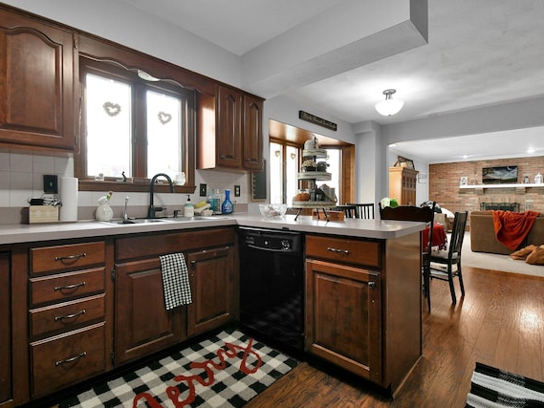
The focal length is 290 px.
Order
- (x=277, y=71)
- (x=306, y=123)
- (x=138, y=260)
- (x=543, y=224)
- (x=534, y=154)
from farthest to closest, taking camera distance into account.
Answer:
(x=534, y=154) > (x=543, y=224) > (x=306, y=123) > (x=277, y=71) > (x=138, y=260)

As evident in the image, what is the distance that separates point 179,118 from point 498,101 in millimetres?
4559

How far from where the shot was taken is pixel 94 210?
226 centimetres

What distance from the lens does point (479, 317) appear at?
8.67 ft

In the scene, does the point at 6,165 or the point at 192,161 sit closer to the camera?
the point at 6,165

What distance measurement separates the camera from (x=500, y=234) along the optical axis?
18.4 feet

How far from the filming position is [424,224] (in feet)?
6.46

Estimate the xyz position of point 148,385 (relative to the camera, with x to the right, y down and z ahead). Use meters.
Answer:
(-0.71, 1.05, 1.71)

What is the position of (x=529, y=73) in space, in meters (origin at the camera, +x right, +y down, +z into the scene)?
(3.01, -1.53, 3.32)

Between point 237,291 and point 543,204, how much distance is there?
37.4 ft

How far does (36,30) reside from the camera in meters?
1.83

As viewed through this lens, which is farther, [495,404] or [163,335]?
[163,335]

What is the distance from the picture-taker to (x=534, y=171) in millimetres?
9271

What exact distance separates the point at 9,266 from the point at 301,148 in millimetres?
4449

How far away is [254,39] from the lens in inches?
108

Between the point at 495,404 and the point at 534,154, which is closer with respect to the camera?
the point at 495,404

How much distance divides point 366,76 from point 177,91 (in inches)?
86.6

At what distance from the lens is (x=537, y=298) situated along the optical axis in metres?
3.13

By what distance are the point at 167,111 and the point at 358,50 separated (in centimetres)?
180

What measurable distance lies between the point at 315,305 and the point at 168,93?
2.33 metres

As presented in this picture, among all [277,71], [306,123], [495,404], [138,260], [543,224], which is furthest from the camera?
[543,224]

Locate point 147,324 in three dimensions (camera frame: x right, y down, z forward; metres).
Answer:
(-0.80, 0.77, 1.89)

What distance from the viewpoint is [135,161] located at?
2588 mm
